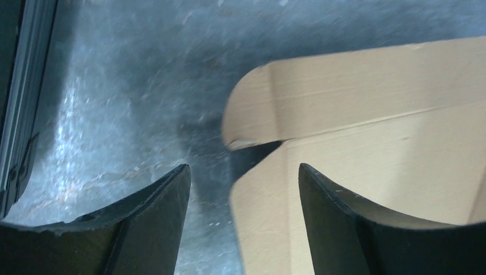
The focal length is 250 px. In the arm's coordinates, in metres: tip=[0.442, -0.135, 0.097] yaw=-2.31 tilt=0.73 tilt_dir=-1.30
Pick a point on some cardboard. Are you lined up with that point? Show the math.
Cardboard: pixel (375, 112)
Spot straight below the gripper: (204, 135)
Offset right in the picture ≈ 0.119 m
Offset up in the picture ≈ 0.024 m
Picture right, in the arm's axes = (cos(yaw), sin(yaw)) = (cos(-2.31), sin(-2.31)) = (-0.674, -0.739)
Picture up, in the arm's axes = (-sin(yaw), cos(yaw)) = (0.739, -0.674)
Move = offset right × picture right + offset up × picture up = 0.119 × (-0.674, -0.739) + 0.024 × (0.739, -0.674) = (-0.062, -0.104) m
Goal = tip + move = (0.442, -0.135) + (-0.062, -0.104) = (0.380, -0.239) m
Length of the move = √((-0.062)² + (-0.104)²) = 0.121 m
Lined up (within 0.02 m)? 0.121 ≥ 0.02, so no
